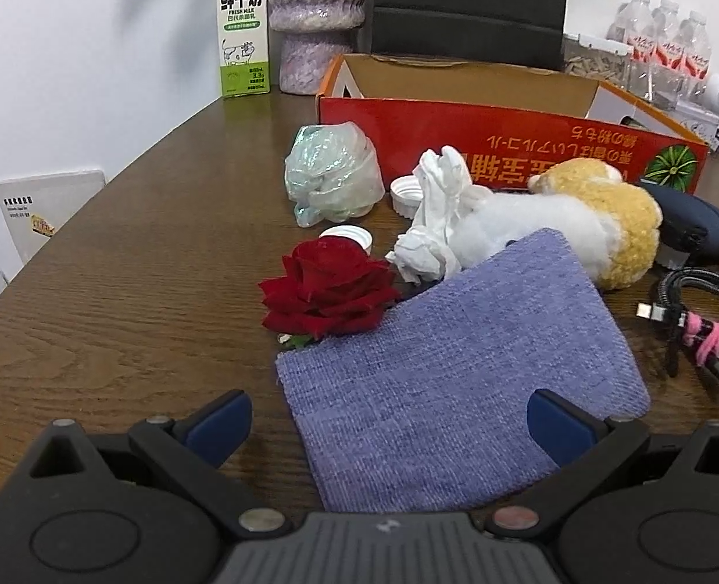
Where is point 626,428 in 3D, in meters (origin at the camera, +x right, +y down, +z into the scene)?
(0.060, 0.032, 0.082)

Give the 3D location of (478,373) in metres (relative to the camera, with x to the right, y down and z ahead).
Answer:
(0.049, 0.034, 0.174)

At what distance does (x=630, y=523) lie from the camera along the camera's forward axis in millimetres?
50

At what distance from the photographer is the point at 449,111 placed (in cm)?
27.2

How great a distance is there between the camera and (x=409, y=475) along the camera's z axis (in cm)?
14.0

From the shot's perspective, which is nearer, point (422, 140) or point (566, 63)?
point (422, 140)

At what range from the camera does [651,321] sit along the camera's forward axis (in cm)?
20.4

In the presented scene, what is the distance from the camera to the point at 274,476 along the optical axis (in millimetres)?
148

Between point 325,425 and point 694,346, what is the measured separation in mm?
191

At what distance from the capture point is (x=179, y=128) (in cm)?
47.6

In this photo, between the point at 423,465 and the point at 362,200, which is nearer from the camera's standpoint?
the point at 423,465

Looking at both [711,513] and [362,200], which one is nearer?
[711,513]

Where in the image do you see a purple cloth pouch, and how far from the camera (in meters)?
(455,386), 0.171 meters

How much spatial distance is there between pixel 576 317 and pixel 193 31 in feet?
2.442

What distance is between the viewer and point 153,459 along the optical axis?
0.254 feet

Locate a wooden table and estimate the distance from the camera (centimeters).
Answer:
(103, 316), 21.5 centimeters

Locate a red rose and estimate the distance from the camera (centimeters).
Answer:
[330, 296], 18.0 centimeters

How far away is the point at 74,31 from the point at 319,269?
85.7 cm

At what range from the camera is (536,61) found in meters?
0.495

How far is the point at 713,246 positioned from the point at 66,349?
0.394 m
